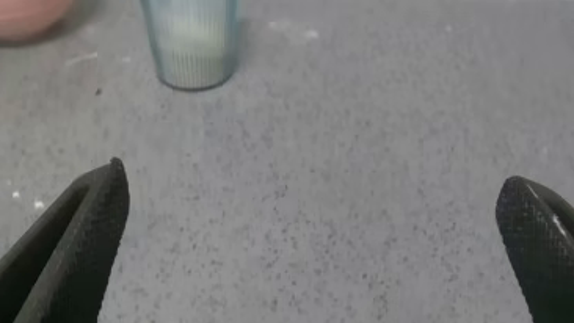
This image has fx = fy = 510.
**Question:** For a two-finger grasp, how wide is the powder? (Unit: cm) Answer in JSON.
**Answer:** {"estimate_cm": 6.4}

